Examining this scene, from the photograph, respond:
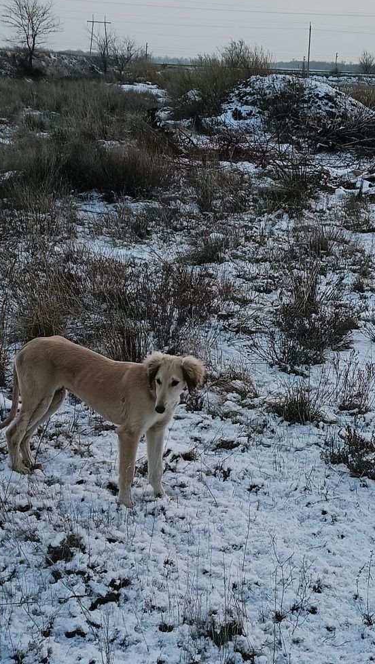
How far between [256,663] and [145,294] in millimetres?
4427

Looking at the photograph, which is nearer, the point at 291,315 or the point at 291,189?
the point at 291,315

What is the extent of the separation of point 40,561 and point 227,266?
18.7ft

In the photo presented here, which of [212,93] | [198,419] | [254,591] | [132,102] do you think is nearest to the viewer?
[254,591]

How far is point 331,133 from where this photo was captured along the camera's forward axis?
16176mm

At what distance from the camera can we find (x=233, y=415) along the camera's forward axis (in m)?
5.57

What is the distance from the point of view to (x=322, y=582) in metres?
3.71

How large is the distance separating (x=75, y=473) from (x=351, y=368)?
291 centimetres

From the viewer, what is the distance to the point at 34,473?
15.3 feet

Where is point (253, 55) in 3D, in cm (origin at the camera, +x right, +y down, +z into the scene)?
(214, -890, 2138)

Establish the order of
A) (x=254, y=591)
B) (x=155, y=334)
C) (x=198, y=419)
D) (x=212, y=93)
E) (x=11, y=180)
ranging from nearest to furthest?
(x=254, y=591), (x=198, y=419), (x=155, y=334), (x=11, y=180), (x=212, y=93)

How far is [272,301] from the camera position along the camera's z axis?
7.83 meters

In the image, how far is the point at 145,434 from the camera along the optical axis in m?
4.47

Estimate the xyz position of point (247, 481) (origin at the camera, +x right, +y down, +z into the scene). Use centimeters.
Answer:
(43, 106, 468)

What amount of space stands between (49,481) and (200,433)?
1292 mm

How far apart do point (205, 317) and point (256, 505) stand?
10.1ft

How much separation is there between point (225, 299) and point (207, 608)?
15.3ft

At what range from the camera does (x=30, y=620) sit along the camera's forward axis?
11.2 feet

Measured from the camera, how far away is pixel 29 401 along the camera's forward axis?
442 cm

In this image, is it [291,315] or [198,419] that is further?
[291,315]

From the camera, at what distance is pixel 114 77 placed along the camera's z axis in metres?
34.3

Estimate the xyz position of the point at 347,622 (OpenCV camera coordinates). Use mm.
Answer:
(851, 1546, 3439)
